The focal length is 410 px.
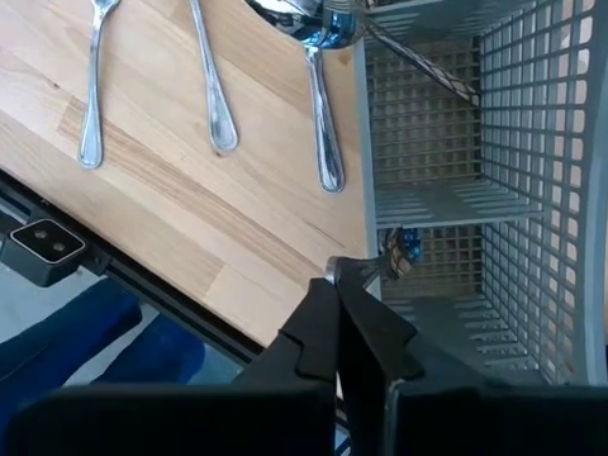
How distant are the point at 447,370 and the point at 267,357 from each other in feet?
0.088

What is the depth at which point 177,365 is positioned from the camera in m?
1.045

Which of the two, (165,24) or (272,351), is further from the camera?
(165,24)

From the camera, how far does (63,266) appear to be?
1.071 ft

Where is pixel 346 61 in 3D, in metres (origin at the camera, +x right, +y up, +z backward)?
(0.031, 0.122, -0.302)

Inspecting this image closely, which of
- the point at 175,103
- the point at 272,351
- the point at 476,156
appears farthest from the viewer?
the point at 175,103

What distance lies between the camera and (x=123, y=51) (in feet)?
1.042

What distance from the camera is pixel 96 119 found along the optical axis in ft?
1.090

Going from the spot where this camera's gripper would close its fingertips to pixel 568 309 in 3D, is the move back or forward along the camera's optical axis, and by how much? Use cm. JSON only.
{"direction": "forward", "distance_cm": 7.4}

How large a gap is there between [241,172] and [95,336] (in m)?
0.764

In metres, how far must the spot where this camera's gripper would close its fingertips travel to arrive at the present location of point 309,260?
0.237

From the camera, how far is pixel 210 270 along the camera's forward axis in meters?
0.360

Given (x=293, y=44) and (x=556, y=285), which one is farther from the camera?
(x=293, y=44)

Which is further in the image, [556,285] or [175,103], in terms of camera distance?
[175,103]

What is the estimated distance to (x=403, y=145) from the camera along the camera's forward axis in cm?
30.4

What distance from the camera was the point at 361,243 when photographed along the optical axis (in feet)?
1.106

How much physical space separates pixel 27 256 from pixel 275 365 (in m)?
0.326

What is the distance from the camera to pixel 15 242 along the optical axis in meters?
0.311

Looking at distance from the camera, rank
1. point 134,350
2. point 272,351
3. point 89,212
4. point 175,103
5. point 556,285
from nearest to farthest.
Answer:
point 272,351 < point 556,285 < point 175,103 < point 89,212 < point 134,350

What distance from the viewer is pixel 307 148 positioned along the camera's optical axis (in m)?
0.322

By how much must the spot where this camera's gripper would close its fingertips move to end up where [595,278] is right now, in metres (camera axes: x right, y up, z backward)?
(0.107, -0.002, -0.055)

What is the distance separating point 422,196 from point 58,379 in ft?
2.559

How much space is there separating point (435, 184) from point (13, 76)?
0.350 metres

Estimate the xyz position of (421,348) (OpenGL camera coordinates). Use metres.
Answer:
(0.019, -0.020, -0.067)

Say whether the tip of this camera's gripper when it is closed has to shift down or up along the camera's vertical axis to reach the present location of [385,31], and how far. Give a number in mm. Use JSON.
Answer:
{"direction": "up", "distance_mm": 122}

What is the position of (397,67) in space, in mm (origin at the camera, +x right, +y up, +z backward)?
(66, 114, -292)

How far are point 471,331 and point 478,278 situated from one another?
0.057 m
